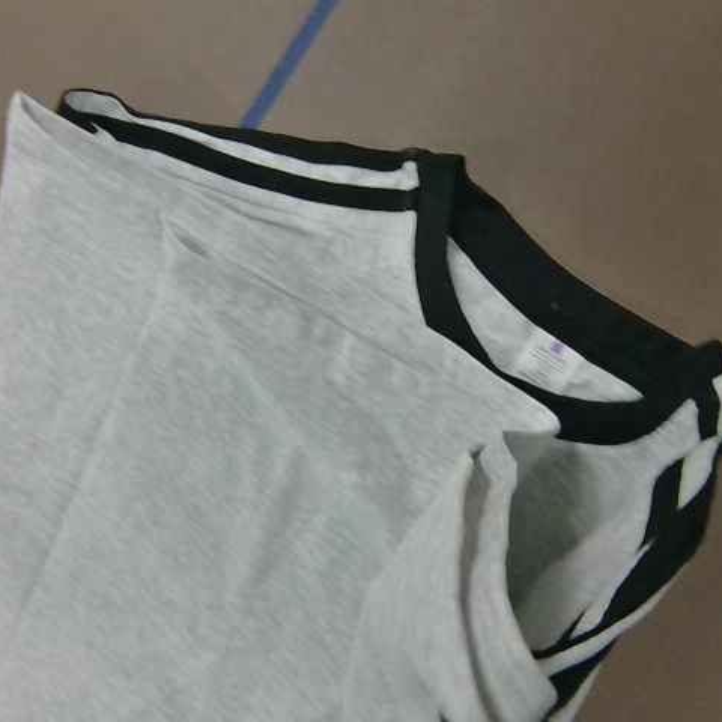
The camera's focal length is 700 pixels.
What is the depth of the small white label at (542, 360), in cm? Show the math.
Physical size ≈ 2.4 cm
Endpoints: (523, 349), (569, 377)
Size in pixels = √((569 − 523)² + (377 − 349)²) = 54 px
Distance = focal length × physical size ÷ size in pixels = 700 × 2.4 ÷ 54 = 31.1 cm
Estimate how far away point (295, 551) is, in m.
0.337
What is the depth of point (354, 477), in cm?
33.0
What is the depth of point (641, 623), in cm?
31.4
